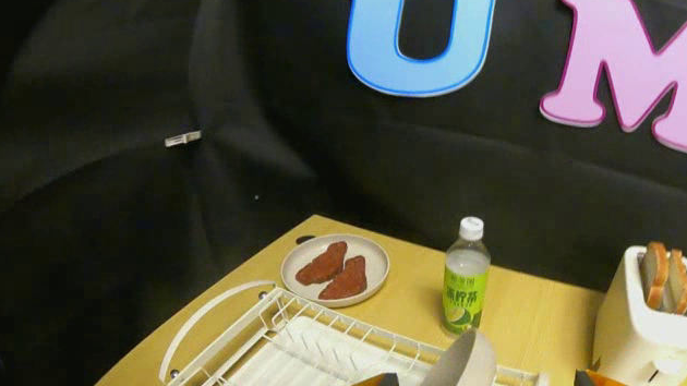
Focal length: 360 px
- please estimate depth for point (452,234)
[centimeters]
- 70.5 cm
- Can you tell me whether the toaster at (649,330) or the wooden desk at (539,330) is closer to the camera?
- the toaster
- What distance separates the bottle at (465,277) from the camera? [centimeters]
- 40.0 cm
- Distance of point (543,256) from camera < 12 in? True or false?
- false
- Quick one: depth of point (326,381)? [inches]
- 15.9 in
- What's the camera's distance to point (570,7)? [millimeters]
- 435 mm
